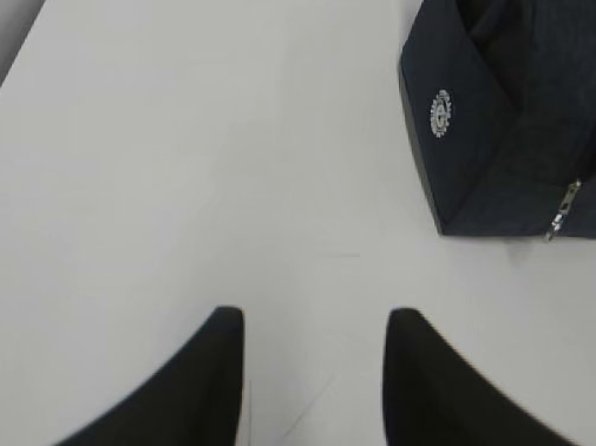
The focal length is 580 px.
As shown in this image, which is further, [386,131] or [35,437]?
[386,131]

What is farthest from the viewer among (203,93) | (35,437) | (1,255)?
(203,93)

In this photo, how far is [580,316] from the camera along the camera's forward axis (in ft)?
1.247

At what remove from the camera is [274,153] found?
0.480m

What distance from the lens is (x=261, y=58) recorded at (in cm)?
56.2

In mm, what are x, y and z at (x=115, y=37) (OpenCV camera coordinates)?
(-189, -192, 592)

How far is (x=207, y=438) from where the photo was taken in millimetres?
84

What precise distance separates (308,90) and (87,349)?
0.953 ft

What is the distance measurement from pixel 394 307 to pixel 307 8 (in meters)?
0.368

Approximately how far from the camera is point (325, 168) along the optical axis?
1.536 ft

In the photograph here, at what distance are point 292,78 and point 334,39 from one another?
7.4 centimetres

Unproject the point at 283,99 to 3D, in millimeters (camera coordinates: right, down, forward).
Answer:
(-13, -113, 523)

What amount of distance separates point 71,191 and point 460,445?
0.439 meters

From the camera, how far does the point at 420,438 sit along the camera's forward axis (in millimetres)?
94

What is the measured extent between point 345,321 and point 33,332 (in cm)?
20.3

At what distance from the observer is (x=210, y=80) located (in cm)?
54.3

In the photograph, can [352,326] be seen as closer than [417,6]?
Yes

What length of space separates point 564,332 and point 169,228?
10.99 inches

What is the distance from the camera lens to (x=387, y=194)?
44.9 centimetres

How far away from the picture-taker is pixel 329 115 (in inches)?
19.97

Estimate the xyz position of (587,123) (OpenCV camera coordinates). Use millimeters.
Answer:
(155, -54, 310)

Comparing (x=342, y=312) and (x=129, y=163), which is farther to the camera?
(x=129, y=163)

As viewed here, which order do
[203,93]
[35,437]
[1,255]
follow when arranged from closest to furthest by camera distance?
[35,437]
[1,255]
[203,93]
